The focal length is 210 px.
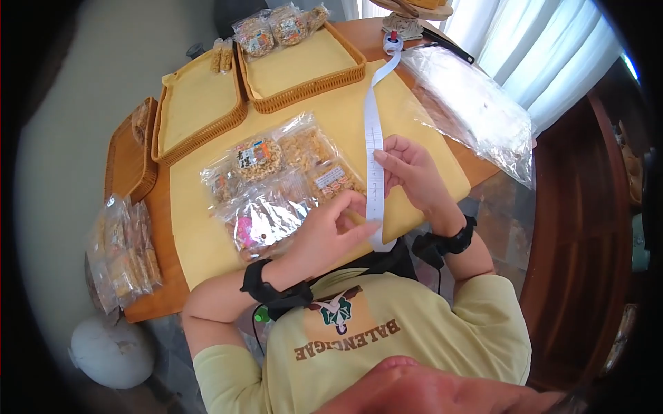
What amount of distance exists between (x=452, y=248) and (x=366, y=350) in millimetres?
194

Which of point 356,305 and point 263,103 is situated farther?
point 263,103

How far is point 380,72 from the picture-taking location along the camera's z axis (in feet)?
1.240

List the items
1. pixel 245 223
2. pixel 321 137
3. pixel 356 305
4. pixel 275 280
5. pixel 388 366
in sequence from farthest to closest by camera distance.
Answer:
1. pixel 321 137
2. pixel 245 223
3. pixel 356 305
4. pixel 275 280
5. pixel 388 366

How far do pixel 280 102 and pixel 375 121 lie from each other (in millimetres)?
206

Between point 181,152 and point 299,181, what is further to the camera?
point 181,152

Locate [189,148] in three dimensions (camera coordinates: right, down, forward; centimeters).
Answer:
(-31.4, -11.3, 36.0)

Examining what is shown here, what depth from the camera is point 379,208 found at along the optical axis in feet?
0.830

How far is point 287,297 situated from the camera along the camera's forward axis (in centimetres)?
25.4

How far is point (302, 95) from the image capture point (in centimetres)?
37.7

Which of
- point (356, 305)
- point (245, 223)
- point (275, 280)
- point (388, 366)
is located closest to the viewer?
point (388, 366)

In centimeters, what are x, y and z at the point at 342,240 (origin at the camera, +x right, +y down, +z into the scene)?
(0.6, 4.3, 23.3)

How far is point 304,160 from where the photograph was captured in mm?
331

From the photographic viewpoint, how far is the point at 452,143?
0.348 metres

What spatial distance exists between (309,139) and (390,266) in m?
0.310

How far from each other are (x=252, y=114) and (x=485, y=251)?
49.9 centimetres

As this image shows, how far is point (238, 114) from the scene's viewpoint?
35.8 centimetres

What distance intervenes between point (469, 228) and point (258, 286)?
0.292 m

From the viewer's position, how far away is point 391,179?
0.913 feet

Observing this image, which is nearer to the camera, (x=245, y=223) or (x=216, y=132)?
(x=245, y=223)

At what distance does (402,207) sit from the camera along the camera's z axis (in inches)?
12.38

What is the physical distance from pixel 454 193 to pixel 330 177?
0.701ft

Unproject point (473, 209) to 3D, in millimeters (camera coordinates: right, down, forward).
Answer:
(739, 44, 973)
